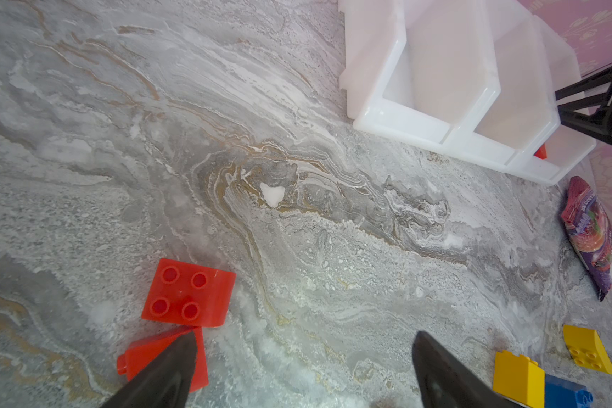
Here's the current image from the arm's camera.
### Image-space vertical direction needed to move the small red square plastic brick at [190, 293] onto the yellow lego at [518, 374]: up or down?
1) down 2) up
1) down

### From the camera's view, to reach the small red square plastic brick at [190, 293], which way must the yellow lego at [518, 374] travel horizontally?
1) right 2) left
2) left

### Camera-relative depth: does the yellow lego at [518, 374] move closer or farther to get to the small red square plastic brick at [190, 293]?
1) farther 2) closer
2) closer

